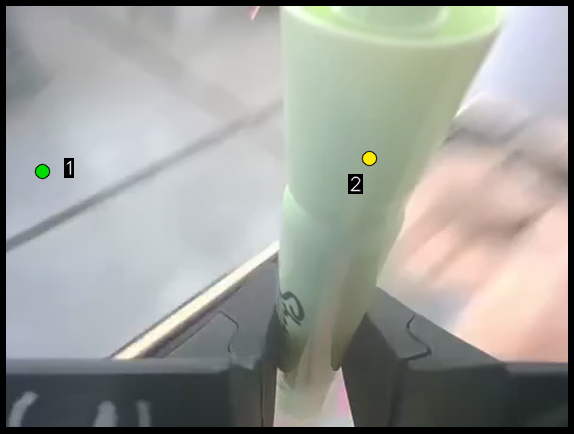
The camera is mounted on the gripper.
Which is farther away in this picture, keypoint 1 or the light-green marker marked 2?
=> Looks like keypoint 1.
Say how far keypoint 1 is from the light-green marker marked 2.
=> They're about 2.36 m apart.
